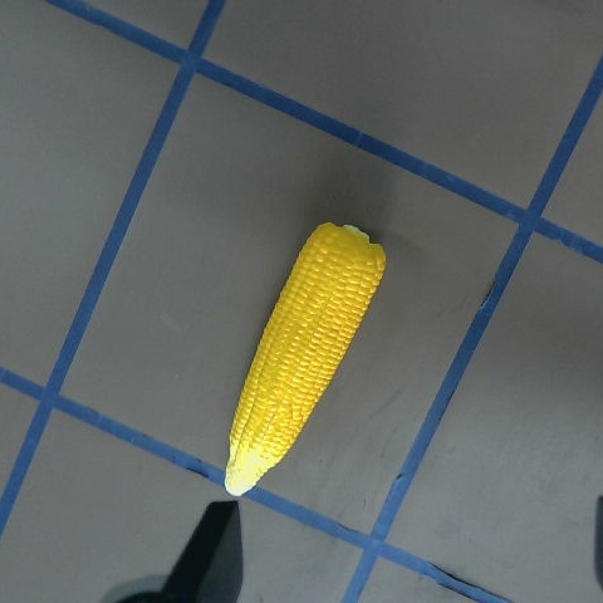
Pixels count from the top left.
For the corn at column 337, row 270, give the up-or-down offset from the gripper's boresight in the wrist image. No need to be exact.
A correction of 2 inches up.

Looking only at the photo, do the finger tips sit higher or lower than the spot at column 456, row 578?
In the photo, the finger tips appear higher than the spot at column 456, row 578.

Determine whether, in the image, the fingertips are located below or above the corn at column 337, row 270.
In the image, the fingertips are below the corn at column 337, row 270.

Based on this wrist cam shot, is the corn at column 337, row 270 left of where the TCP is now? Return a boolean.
True

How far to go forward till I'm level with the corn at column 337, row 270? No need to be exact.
That'd be 7 inches.

